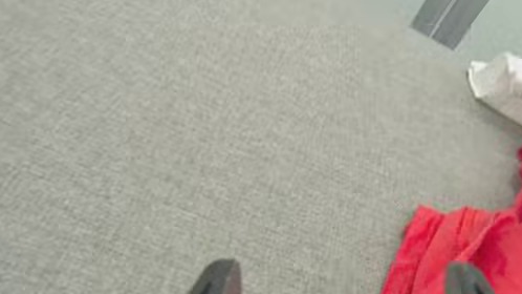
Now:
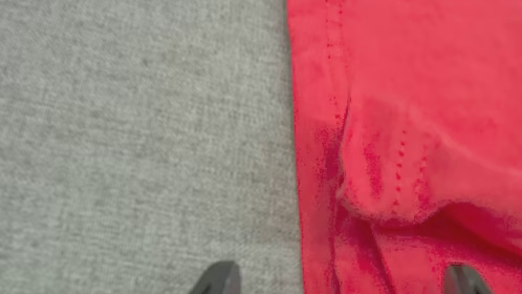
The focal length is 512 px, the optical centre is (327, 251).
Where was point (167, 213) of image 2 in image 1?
[366, 217]
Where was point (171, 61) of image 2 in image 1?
[366, 157]
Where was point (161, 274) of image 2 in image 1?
[364, 241]
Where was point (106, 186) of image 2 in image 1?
[341, 200]
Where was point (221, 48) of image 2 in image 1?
[387, 156]
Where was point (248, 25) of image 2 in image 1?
[399, 149]
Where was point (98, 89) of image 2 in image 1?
[336, 161]
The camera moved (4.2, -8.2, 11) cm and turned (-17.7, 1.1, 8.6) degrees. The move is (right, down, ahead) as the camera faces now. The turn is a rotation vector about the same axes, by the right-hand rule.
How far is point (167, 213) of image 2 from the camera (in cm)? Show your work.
In image 1: (366, 217)
Lens distortion: small
Corrected for the turn = (366, 217) rotated by (17.7, -1.1, -8.6) degrees = (340, 45)
Disparity in x = 340 - 167 = 173 px
Pixels from centre = 340 - 327 = 13 px
Depth = (focal length * move right - pixels from centre * move ahead) / disparity = (512 * 4.2 - 13 * 11) / 173 = (2150.4 - 143) / 173 = 2007.4 / 173 = 11.6 cm
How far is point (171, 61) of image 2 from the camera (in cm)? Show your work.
In image 1: (366, 157)
Lens distortion: small
Corrected for the turn = (366, 157) rotated by (17.7, -1.1, -8.6) degrees = (331, -26)
Disparity in x = 331 - 171 = 160 px
Pixels from centre = 331 - 327 = 4 px
Depth = (focal length * move right - pixels from centre * move ahead) / disparity = (512 * 4.2 - 4 * 11) / 160 = (2150.4 - 44) / 160 = 2106.4 / 160 = 13.2 cm
